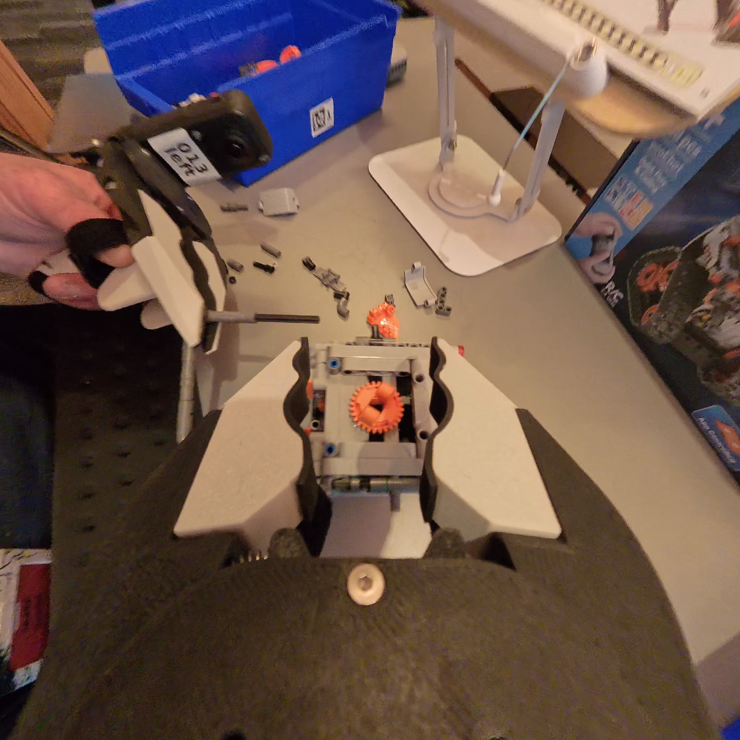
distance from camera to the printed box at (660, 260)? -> 10.8 in
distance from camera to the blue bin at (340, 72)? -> 14.7 in
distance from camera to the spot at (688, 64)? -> 6.9 in
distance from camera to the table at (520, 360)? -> 12.0 in
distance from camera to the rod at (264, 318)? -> 7.7 in
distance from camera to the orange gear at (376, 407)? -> 6.8 in
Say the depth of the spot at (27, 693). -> 6.8 in
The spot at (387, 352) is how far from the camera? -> 7.0 in
